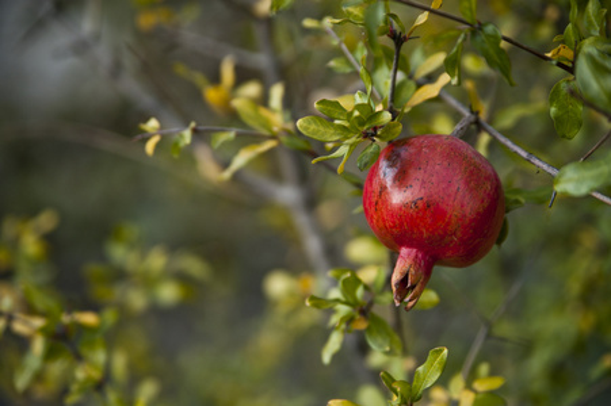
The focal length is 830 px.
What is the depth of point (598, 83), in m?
0.401
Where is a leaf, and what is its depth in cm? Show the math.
Location: (247, 157)
Edges: (220, 176), (277, 140)
Apparent size = sqrt((277 - 220)^2 + (176 - 140)^2) = 67 px
True size ≈ 4.9 cm
Depth = focal length * true size / apparent size = 830 * 4.9 / 67 = 60.7 cm
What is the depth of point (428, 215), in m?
0.444
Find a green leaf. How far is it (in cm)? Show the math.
Location: (565, 108)
Edges: (564, 79), (569, 138)
Apparent size = sqrt((569 - 564)^2 + (138 - 79)^2) = 59 px
True size ≈ 3.4 cm
Depth = focal length * true size / apparent size = 830 * 3.4 / 59 = 47.8 cm
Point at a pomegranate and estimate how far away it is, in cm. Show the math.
Location: (432, 207)
Edges: (409, 309), (445, 136)
Apparent size = sqrt((445 - 409)^2 + (309 - 136)^2) = 177 px
True size ≈ 9.7 cm
Depth = focal length * true size / apparent size = 830 * 9.7 / 177 = 45.5 cm
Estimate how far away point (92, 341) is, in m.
0.674
